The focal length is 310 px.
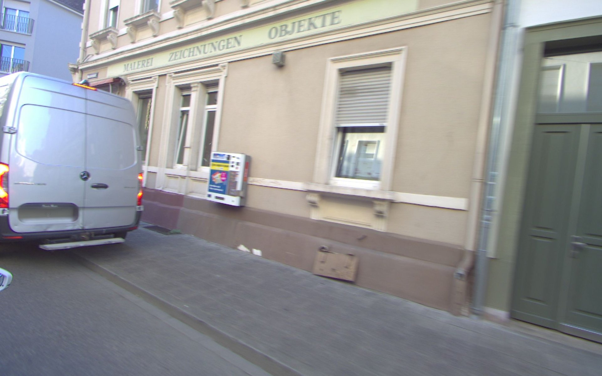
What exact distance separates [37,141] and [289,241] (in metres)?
3.94

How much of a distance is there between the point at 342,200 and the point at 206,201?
3.43 m

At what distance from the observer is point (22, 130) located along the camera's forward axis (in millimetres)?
4086

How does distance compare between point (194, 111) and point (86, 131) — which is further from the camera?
point (194, 111)

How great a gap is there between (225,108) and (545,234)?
614 cm

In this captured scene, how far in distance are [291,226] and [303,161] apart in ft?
3.82

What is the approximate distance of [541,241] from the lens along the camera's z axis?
384cm

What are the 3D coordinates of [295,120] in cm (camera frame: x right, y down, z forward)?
(-14, -138, 586)

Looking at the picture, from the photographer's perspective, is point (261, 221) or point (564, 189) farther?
point (261, 221)

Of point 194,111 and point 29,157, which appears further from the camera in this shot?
point 194,111

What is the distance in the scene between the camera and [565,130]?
3.74 metres

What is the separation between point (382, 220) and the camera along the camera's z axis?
15.8ft

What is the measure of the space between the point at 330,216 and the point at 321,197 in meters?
0.36

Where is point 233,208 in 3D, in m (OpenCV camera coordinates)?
(-1.48, 0.25, 6.60)

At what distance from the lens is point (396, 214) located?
15.4ft

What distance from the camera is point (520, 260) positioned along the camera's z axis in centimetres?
393

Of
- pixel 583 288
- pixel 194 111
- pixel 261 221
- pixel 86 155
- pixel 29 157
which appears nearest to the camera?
pixel 583 288

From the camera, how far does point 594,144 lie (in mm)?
3583

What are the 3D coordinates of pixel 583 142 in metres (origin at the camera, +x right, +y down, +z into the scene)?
(3.31, -0.61, 3.63)

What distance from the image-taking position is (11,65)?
20.5 m

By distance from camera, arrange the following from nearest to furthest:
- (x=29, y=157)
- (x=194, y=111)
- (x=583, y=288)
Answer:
(x=583, y=288), (x=29, y=157), (x=194, y=111)

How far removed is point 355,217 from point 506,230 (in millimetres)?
2100

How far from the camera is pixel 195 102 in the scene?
7685 millimetres
